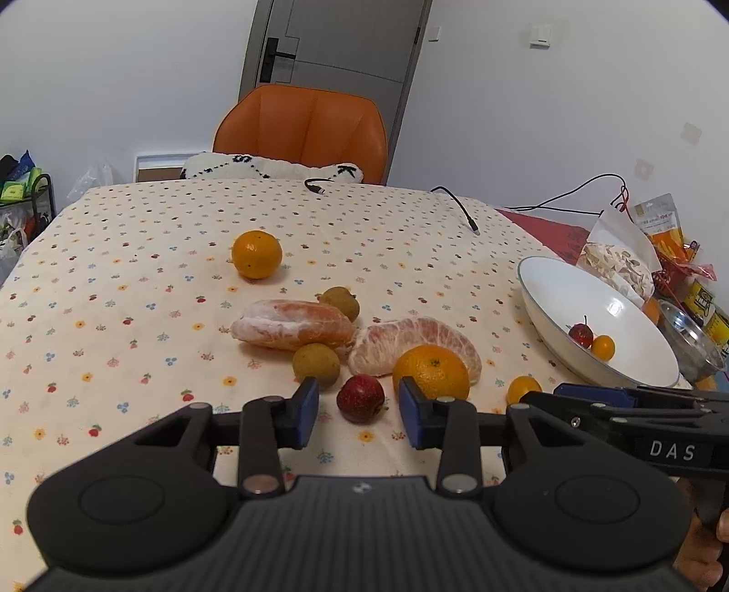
Operator: Toward the white plate @ 560,294: must the green fruit @ 315,360 shift left or right in the frame?
Robot: right
Operator: The red fruit @ 360,399: which way does the white plate @ 560,294 have to move to get there, right or left?
Robot: left
Operator: Hey, quick question: would the red fruit @ 360,399 be too wide for the gripper if the fingers open to 48 millimeters? Yes or no?
Robot: no
